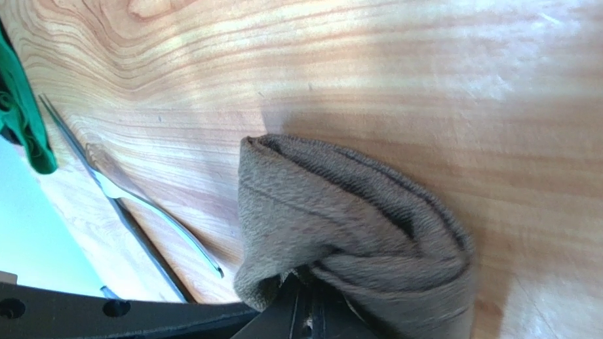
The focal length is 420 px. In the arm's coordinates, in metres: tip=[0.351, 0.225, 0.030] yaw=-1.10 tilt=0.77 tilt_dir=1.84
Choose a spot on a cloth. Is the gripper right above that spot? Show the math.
Cloth: at (344, 223)
Where the gripper would land: (336, 257)
Offset right in the picture ≈ 0.017 m
Offset up in the picture ≈ 0.041 m
Picture right, in the arm's axes = (cos(yaw), sin(yaw)) = (cos(-1.10), sin(-1.10)) = (0.454, -0.891)
Picture up, in the arm's axes = (-sin(yaw), cos(yaw)) = (0.891, 0.454)
Move = offset right · picture right + offset up · picture up = 0.017 · (0.454, -0.891) + 0.041 · (0.891, 0.454) = (0.044, 0.003) m
Goal = tip + move = (0.351, 0.225) + (0.044, 0.003) = (0.395, 0.228) m
Distance to move = √(0.044² + 0.003²) = 0.044 m
Lined up (within 0.02 m)? 0.044 ≥ 0.02, so no
